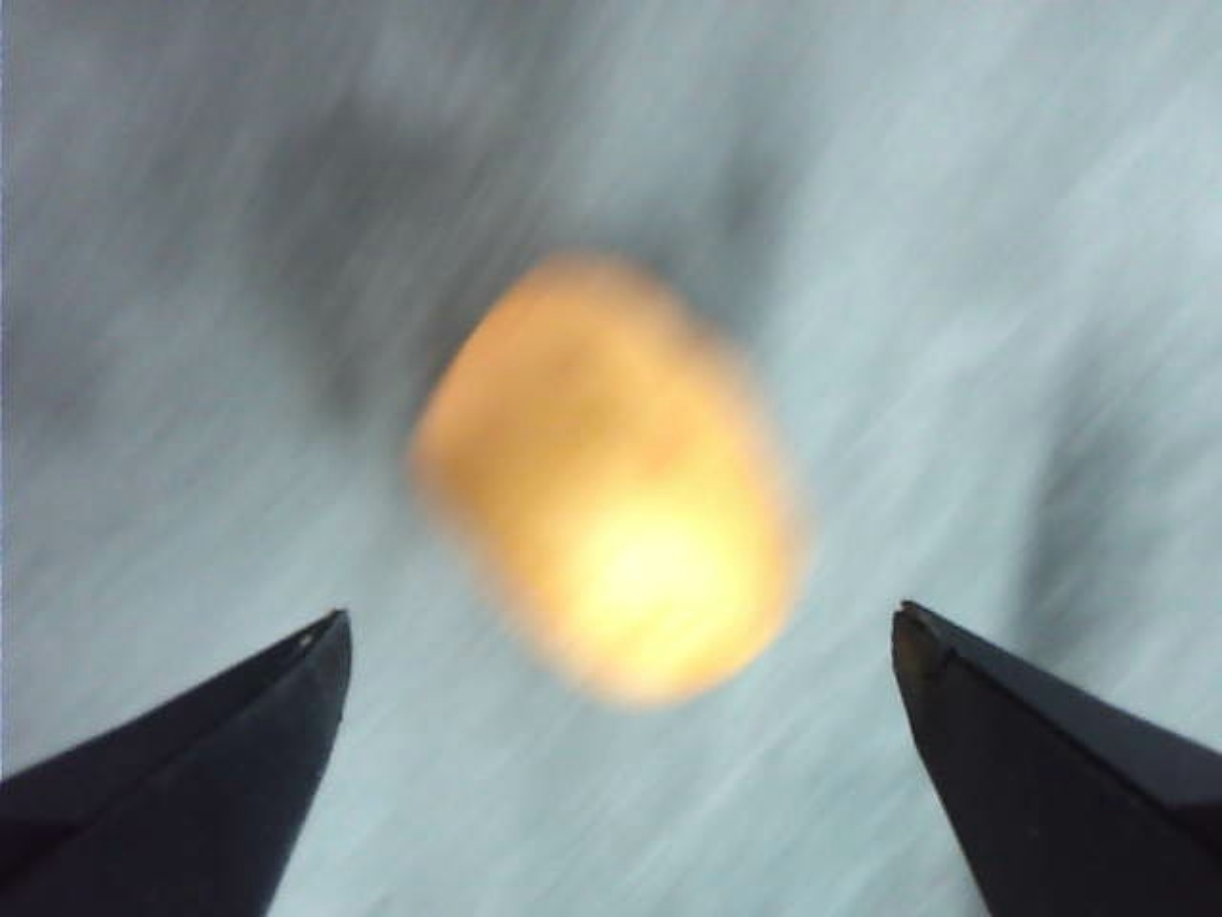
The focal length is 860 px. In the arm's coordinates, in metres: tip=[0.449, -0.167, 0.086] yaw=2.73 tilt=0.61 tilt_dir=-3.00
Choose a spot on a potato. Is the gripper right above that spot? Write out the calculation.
Potato: pixel (592, 444)
Spot straight below the gripper: (547, 601)
Gap right in the image ~ 0.005 m
Gap up in the image ~ 0.028 m
Image right, in the arm's axes = (cos(yaw), sin(yaw)) = (cos(2.73), sin(2.73)) = (-0.916, 0.400)
Image up, in the arm's axes = (-sin(yaw), cos(yaw)) = (-0.400, -0.916)
Move = gap right * image right + gap up * image up = 0.005 * (-0.916, 0.400) + 0.028 * (-0.400, -0.916) = (-0.016, -0.024) m
Target = tip + move = (0.449, -0.167) + (-0.016, -0.024) = (0.433, -0.191) m
Length of the move = sqrt((-0.016)**2 + (-0.024)**2) = 0.029 m
Lined up (within 0.02 m)? 0.029 >= 0.02, so no
